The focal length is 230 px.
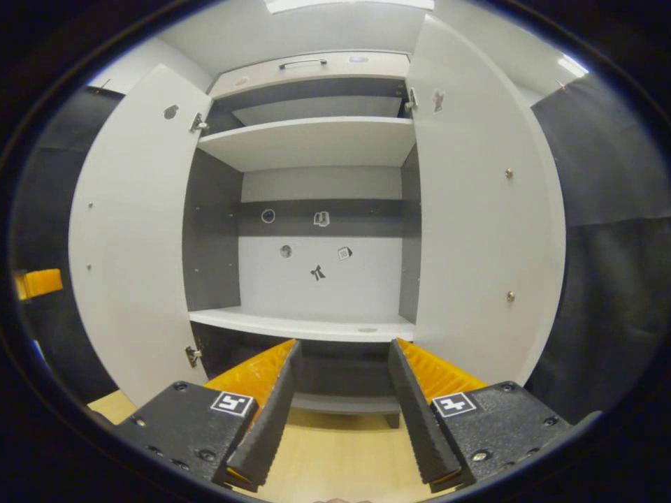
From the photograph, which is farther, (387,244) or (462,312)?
(387,244)

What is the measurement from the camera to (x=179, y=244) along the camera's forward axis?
233 mm

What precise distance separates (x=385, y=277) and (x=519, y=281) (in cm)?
29.1

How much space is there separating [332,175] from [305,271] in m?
0.184

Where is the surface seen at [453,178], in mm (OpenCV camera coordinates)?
(71, -50, 115)

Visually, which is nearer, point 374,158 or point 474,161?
point 474,161

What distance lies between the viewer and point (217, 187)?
0.974 feet

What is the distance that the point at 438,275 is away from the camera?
0.145m

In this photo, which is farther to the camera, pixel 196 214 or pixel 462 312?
pixel 196 214

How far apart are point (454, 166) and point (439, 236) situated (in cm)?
5.7

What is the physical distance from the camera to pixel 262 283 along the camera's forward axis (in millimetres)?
381

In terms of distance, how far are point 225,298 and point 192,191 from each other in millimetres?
206

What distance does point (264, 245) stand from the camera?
37.5 cm

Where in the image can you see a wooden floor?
(336, 453)

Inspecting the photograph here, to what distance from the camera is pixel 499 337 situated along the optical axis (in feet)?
0.217

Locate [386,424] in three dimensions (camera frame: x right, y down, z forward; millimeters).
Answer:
(74, 300, 238)

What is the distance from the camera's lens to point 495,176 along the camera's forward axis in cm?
7.2

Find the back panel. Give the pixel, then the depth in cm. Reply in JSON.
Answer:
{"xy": [321, 272], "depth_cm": 36.5}
